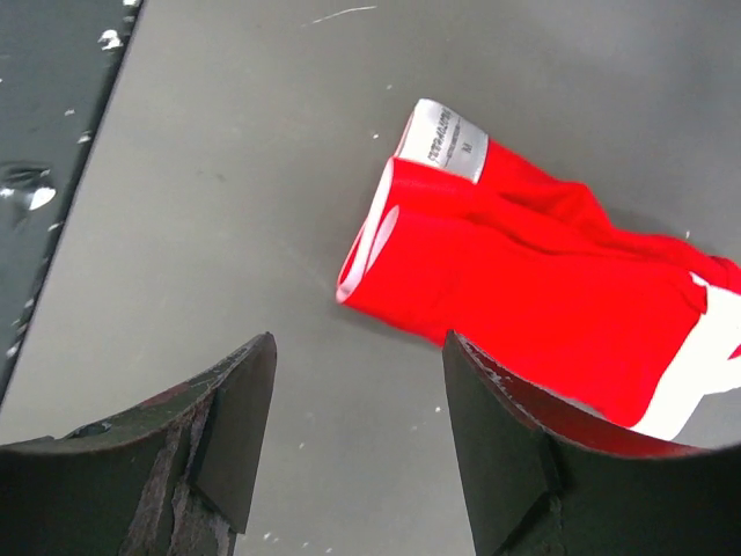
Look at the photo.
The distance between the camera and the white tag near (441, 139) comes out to 0.190 meters.
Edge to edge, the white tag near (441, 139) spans 0.036 meters.
